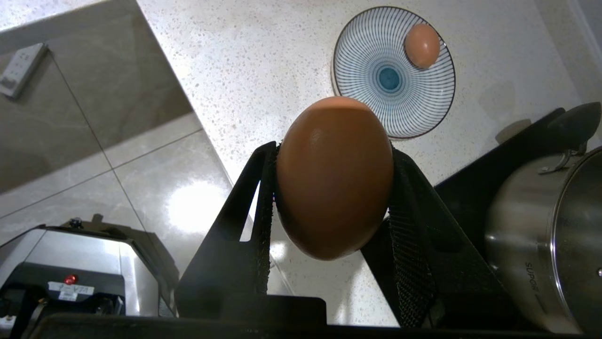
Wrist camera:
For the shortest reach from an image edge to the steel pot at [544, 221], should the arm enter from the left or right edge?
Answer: right
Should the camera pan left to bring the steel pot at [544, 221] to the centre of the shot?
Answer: no
